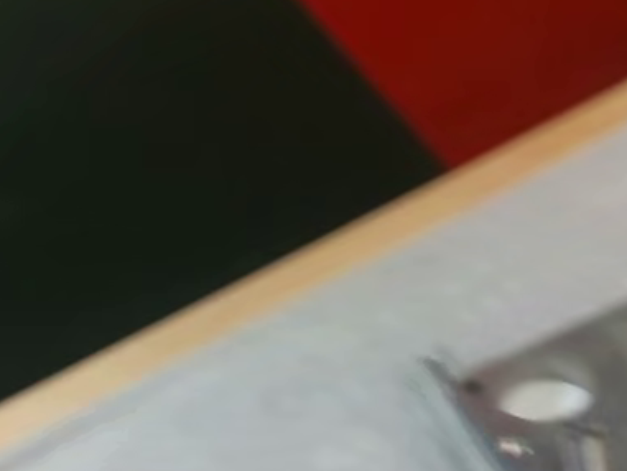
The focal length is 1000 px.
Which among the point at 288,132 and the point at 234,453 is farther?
the point at 288,132

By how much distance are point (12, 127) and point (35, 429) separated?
1.200 feet

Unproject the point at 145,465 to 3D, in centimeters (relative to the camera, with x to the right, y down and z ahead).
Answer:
(-10.8, 14.8, 63.4)

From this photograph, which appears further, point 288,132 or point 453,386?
point 288,132

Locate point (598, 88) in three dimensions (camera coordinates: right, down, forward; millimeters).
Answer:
(327, -169, 1190)

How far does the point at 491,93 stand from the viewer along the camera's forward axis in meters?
1.139

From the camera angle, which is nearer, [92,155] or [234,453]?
[234,453]

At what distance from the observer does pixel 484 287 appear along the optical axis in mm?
674

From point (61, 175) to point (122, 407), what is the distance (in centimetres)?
38.1

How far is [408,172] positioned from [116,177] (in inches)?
13.30

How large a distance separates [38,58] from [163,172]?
17.5cm

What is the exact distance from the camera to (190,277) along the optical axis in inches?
43.86

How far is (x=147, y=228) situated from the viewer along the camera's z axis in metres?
1.063

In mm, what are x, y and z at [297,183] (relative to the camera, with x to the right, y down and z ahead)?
(-18, -57, 1106)

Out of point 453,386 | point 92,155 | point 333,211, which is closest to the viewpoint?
point 453,386

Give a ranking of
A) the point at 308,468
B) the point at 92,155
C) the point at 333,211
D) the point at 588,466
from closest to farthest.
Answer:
the point at 588,466, the point at 308,468, the point at 92,155, the point at 333,211

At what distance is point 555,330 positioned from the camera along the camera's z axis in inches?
24.61

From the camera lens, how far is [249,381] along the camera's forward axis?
66.7 centimetres

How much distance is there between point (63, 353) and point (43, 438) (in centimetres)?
43.2

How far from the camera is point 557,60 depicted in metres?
1.150

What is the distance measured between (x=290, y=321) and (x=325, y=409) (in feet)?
0.302

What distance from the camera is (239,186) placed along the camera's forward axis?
1079 millimetres

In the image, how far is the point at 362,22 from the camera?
40.86 inches
